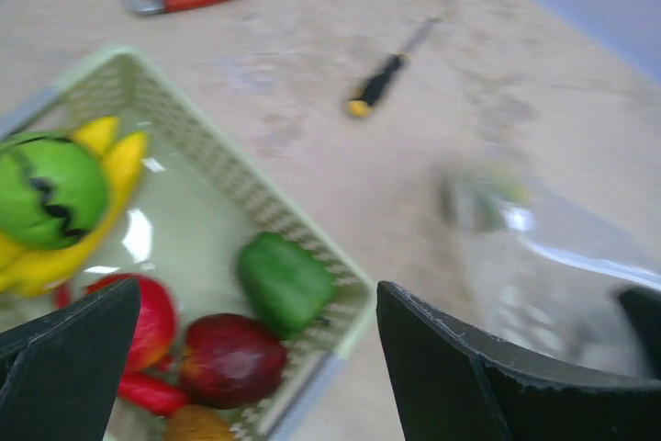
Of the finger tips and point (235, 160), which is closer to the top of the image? point (235, 160)
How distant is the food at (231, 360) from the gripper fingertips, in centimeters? 16.5 cm
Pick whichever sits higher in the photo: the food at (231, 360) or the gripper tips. the gripper tips
